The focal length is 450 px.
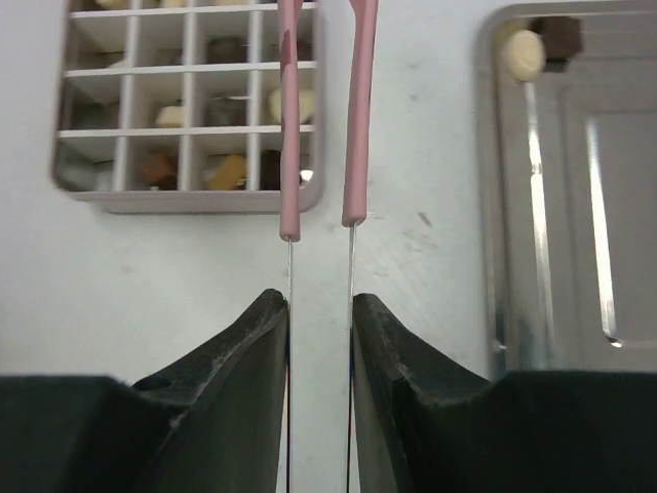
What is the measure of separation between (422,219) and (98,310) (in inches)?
10.11

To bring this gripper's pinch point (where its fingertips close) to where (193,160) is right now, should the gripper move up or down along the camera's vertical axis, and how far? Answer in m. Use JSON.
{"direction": "up", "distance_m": 0.077}

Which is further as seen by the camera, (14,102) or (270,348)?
(14,102)

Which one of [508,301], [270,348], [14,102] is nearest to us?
[270,348]

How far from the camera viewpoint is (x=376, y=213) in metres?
0.34

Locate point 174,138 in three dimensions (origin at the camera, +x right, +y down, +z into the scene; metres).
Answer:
(-0.106, -0.074, 0.304)

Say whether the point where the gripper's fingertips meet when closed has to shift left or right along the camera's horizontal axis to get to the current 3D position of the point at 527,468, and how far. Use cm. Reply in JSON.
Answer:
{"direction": "right", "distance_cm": 1.7}

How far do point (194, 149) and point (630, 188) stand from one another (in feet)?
1.05

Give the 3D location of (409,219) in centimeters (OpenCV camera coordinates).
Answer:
(6.1, -2.1, 33.7)

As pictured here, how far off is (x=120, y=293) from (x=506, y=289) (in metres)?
0.29

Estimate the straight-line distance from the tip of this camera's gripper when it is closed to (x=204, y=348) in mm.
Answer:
60

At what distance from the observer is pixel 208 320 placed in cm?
33.4

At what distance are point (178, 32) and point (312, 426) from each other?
306mm

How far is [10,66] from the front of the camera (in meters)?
0.37

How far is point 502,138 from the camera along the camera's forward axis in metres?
0.34

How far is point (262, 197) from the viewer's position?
0.30m

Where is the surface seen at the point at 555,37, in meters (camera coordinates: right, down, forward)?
(0.174, -0.160, 0.338)

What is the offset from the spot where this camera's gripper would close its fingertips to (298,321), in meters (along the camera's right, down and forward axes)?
(-0.019, 0.038, 0.181)

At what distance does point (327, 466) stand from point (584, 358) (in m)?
0.20

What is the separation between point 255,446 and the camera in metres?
0.08

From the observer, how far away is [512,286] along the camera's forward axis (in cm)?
32.5

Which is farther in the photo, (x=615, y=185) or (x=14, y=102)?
(x=14, y=102)

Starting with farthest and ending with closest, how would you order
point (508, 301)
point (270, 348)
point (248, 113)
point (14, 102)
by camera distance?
point (14, 102), point (508, 301), point (248, 113), point (270, 348)

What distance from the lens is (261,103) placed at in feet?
1.01

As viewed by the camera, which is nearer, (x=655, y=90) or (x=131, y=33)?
(x=131, y=33)

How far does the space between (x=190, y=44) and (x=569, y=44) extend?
0.28 m

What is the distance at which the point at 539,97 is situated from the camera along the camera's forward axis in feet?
1.13
